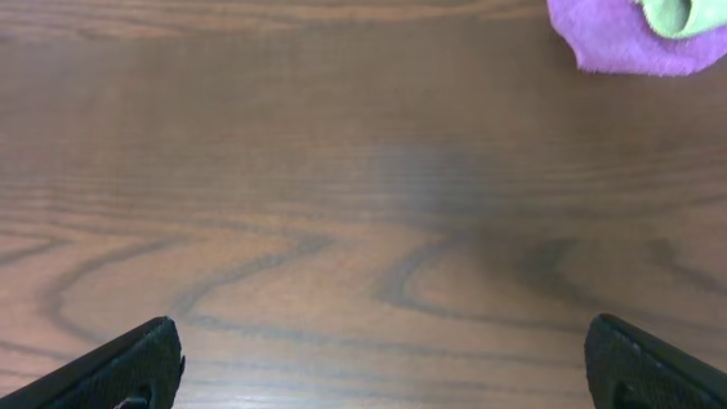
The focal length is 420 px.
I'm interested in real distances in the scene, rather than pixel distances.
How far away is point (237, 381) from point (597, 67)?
12.81 inches

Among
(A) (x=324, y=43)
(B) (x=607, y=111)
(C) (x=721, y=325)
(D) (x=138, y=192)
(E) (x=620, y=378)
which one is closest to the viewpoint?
(E) (x=620, y=378)

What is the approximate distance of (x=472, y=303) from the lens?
0.865 feet

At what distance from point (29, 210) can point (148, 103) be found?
119 millimetres

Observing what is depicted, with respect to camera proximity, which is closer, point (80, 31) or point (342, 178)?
point (342, 178)

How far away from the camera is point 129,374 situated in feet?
0.26

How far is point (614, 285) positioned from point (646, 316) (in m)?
0.02

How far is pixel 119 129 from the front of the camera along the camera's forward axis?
0.34m

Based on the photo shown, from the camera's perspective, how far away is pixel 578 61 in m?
0.29

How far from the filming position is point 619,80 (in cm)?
29.8

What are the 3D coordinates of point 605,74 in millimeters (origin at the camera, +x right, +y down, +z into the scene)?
(180, -97, 301)

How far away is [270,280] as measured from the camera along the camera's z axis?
0.28 m

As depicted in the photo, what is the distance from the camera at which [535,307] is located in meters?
0.26

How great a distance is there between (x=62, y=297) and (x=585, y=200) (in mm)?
366

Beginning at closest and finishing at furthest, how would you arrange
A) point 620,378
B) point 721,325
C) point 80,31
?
point 620,378
point 721,325
point 80,31

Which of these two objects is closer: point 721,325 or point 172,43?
point 721,325

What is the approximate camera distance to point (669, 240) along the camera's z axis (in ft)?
0.85

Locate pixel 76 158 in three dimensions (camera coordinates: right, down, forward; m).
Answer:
(-0.225, -0.037, 0.332)

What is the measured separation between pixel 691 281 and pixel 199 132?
35.4 centimetres

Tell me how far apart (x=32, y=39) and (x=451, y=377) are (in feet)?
1.47

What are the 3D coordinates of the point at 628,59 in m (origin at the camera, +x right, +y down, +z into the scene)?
(0.189, -0.103, 0.287)

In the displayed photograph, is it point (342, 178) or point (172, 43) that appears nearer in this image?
point (342, 178)

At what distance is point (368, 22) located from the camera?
340 mm
